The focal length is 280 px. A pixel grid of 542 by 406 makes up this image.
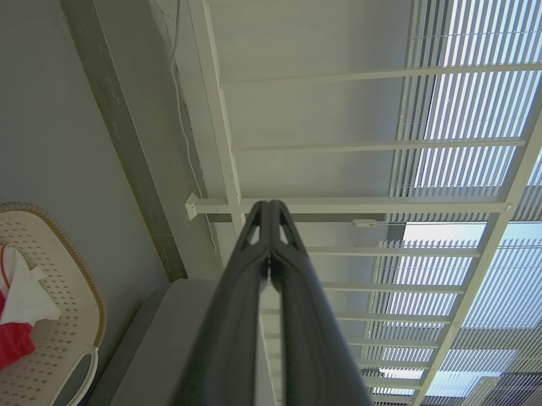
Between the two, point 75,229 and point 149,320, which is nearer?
point 75,229

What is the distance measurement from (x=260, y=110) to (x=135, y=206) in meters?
0.526

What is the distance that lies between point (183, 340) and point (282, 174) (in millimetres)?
682

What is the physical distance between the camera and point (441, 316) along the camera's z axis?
1209 millimetres

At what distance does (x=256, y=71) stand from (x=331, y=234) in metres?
0.704

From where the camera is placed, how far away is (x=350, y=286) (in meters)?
1.164

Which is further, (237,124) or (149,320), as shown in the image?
(237,124)

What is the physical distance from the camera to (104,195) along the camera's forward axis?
63.6cm

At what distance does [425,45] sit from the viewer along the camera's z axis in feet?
2.405

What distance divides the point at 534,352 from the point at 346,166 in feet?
4.953

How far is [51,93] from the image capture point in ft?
1.613

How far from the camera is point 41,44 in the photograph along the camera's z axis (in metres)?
0.466

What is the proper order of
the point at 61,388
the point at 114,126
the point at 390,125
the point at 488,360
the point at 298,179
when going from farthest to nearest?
the point at 488,360 > the point at 298,179 > the point at 390,125 > the point at 114,126 > the point at 61,388

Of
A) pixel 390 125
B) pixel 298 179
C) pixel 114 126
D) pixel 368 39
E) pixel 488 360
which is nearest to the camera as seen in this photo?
pixel 114 126

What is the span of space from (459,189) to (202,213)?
3.007 ft

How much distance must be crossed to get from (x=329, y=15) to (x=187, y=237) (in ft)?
2.699

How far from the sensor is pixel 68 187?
21.04 inches

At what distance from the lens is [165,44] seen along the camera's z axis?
0.781 metres

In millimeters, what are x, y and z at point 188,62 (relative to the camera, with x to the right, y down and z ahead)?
(-266, -459, 860)

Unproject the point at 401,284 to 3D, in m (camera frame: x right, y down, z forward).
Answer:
(0.540, 0.338, 1.168)

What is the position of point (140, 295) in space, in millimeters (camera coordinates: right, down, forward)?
(-375, 267, 777)

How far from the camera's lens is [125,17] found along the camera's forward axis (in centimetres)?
59.7

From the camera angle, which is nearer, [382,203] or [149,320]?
[149,320]
